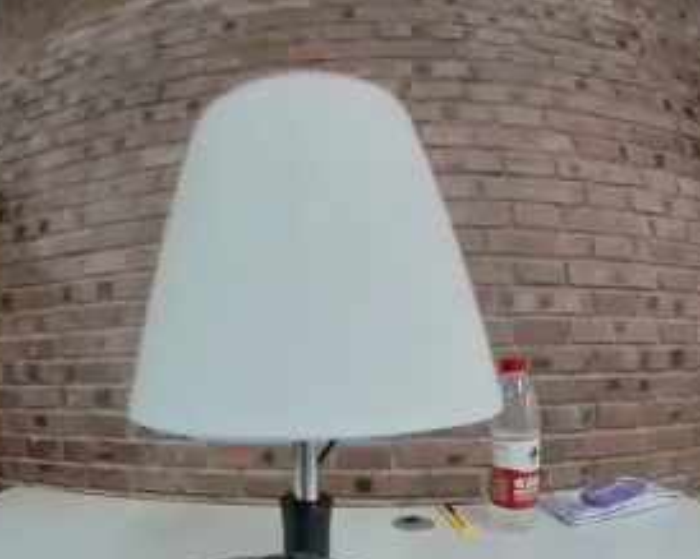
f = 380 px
Work out how far the surface at x=532, y=146 is from the camera's viewpoint. No need to be exact. Tell me briefly. 82 centimetres, roughly.
ok so the surface at x=507, y=435 and the surface at x=606, y=317, which one is further away from the camera in this shot
Tell me briefly. Looks like the surface at x=606, y=317.
If you stretched a string from the surface at x=129, y=200 straight to the surface at x=606, y=317, how long would it be? No need to be exact. Tell me briefly. Around 104 centimetres.
Range to the surface at x=129, y=200? No need to be exact. Tell me briefly. Close to 77 centimetres.
How far away does the surface at x=134, y=345 sit from the point where this was shot? No need to be exact. Tell me briefly. I'd estimate 70 centimetres.
distance from camera to the surface at x=256, y=455? No need to be exact. Tell me briefly. Looks like 66 centimetres.
depth from camera for the surface at x=77, y=47
No need to be exact. Tell me briefly. The depth is 87 centimetres.
